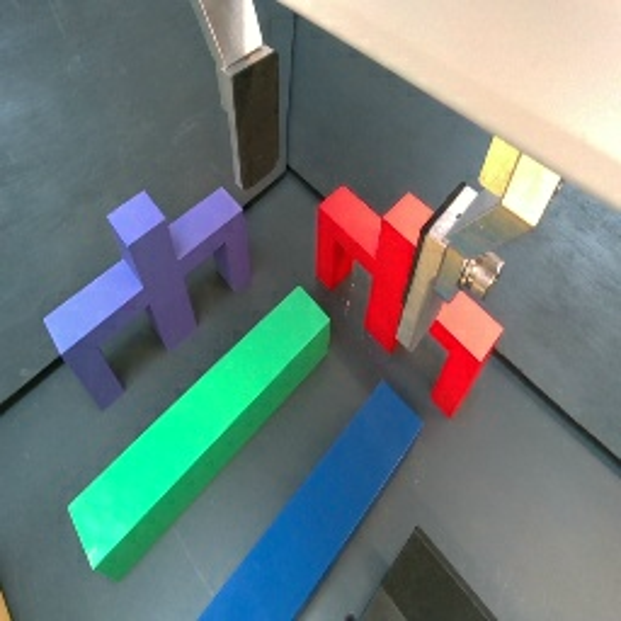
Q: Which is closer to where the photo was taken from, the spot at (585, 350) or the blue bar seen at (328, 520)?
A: That would be the blue bar seen at (328, 520).
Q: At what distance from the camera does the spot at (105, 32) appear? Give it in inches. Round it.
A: It's about 13 in away.
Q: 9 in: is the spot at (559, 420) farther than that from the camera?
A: yes
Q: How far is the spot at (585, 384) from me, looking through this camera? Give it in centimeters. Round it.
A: Approximately 29 cm.
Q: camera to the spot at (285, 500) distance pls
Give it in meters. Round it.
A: Estimated at 0.27 m.
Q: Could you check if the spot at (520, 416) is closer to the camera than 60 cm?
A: yes
